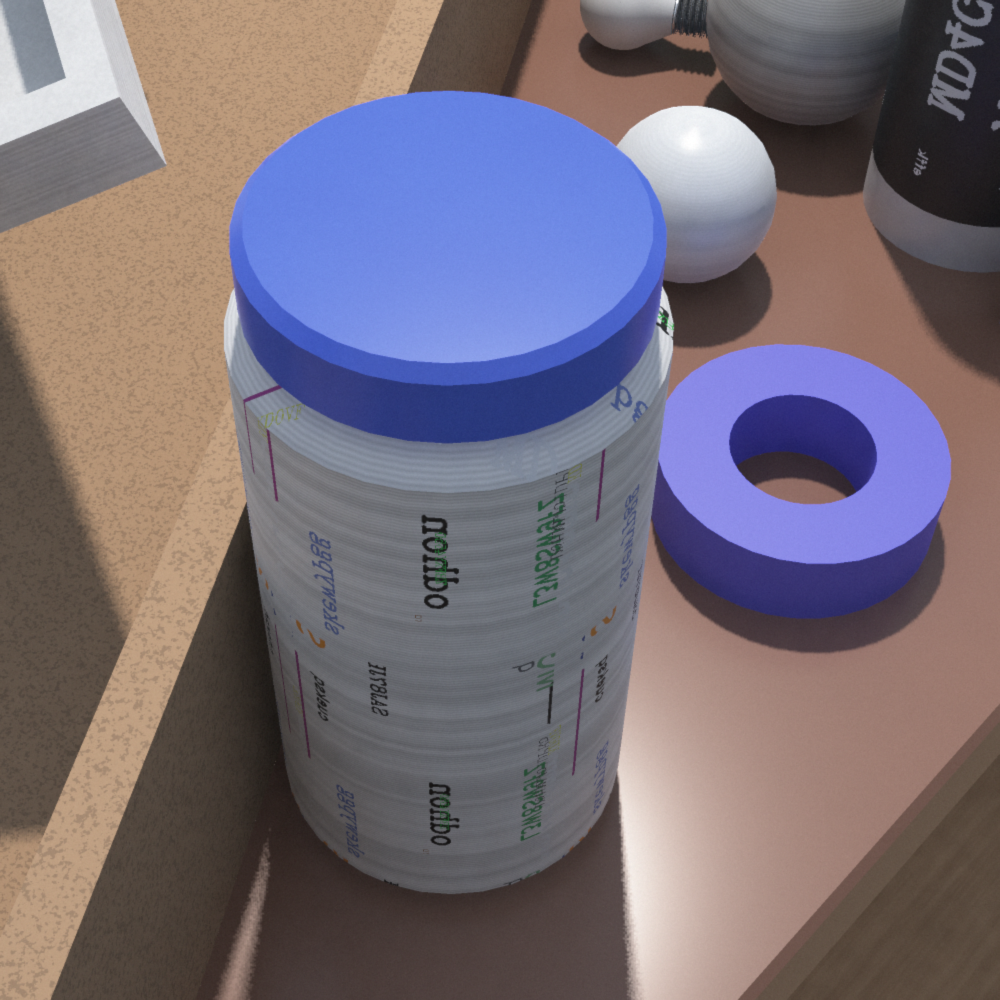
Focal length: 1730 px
- the spot at <169, 831> camera distance: 276 millimetres.
- Distance (the spot at <245, 598>, the ball at <705, 188>): 165 millimetres.
- depth at the ball at <705, 188>: 403 millimetres.
- distant one of the jar at <449, 472>, the spot at <218, 924>: The spot at <218, 924>.
